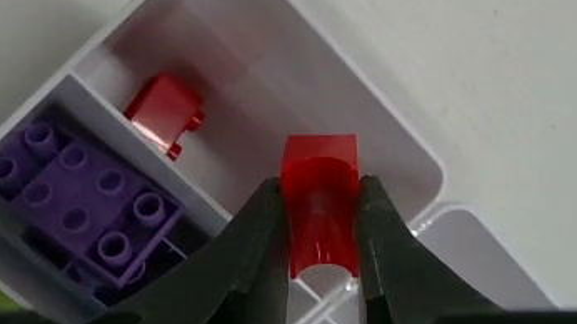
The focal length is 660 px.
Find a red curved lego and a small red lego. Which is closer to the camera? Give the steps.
Red curved lego: at (321, 162), depth ≈ 13.5 cm
Small red lego: at (165, 111), depth ≈ 24.8 cm
Compare the depths: 13.5 < 24.8
Closer to the camera: red curved lego
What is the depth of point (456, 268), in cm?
22.4
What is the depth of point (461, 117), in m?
0.356
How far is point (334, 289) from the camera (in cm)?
18.8
